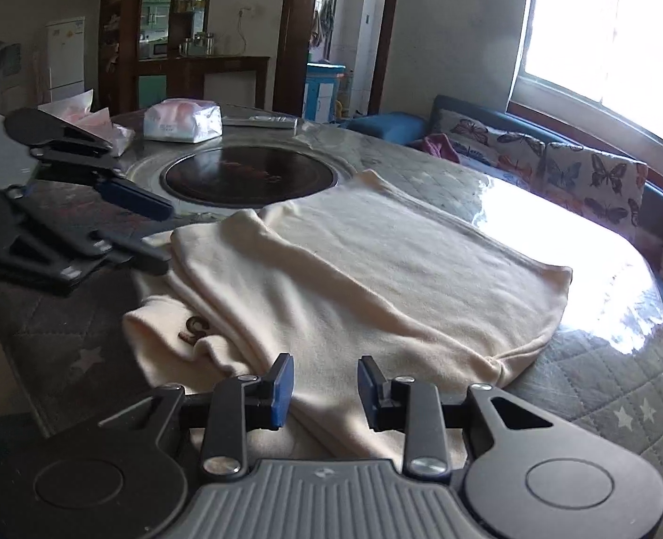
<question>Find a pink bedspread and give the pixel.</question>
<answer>I don't see any pink bedspread in this image.</answer>
